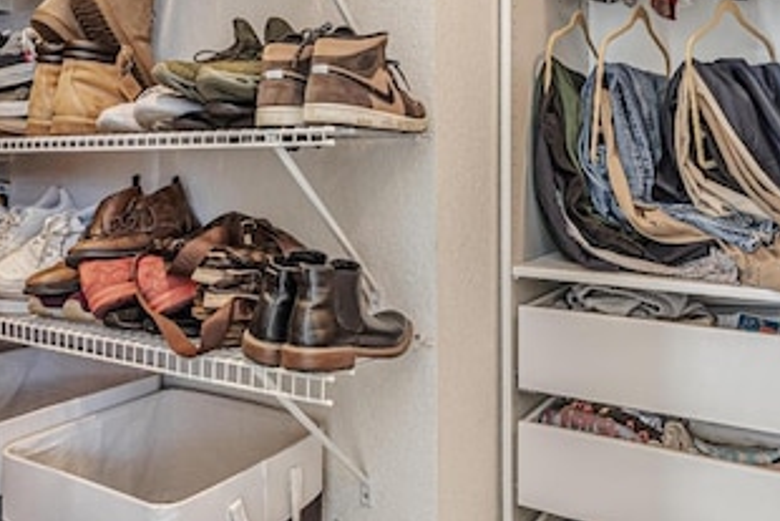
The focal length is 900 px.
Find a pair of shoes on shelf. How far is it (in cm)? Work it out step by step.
Pixel: (335, 84)
Edges: (262, 74), (423, 106)
Size in the image = √((423 - 262)² + (106 - 74)²) = 164 px
Real size ≈ 23.4 cm
Distance = focal length · real size / size in the image = 900 · 23.4 / 164 = 128.4 cm
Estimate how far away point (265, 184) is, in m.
1.66
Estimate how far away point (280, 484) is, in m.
1.38
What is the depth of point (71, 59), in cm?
163.8
